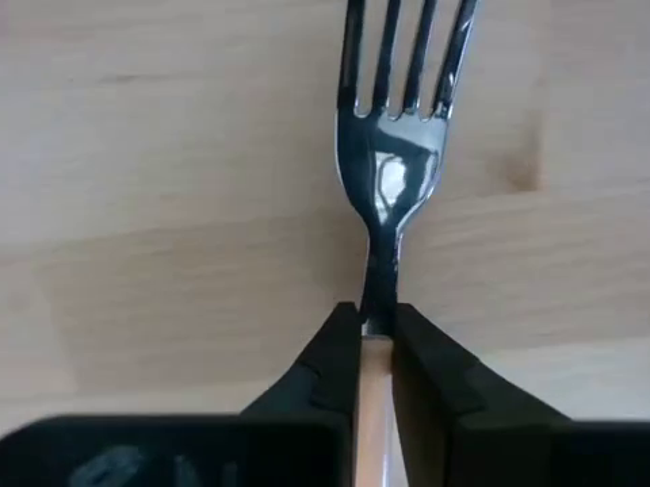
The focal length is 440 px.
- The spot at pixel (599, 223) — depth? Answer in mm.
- It's roughly 111mm from the lens.
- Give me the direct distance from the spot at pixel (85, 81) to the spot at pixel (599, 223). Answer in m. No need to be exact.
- About 0.13m apart.
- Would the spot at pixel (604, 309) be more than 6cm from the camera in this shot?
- Yes.
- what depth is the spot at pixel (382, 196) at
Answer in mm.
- Roughly 90mm.
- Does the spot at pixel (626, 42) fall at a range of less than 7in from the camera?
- Yes.
